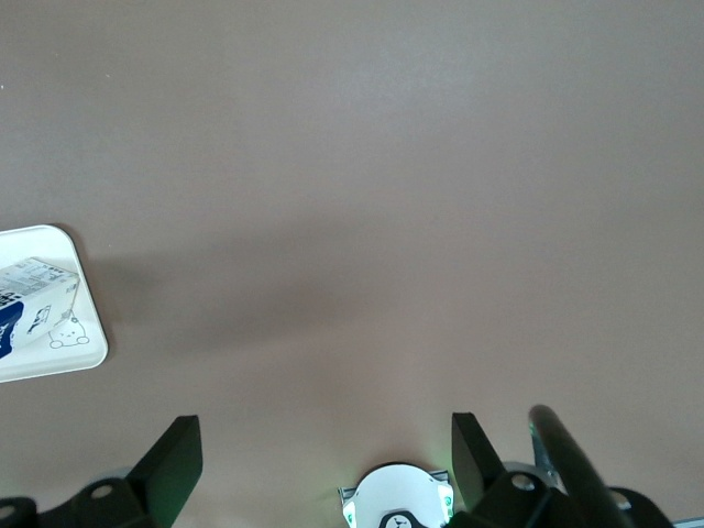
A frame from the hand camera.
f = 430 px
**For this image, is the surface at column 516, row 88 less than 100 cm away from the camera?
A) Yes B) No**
A

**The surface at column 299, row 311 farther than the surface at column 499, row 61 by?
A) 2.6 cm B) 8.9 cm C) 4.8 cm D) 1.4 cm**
B

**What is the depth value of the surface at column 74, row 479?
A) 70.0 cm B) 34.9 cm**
A

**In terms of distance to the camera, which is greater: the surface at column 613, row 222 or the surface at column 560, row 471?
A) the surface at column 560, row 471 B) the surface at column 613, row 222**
B

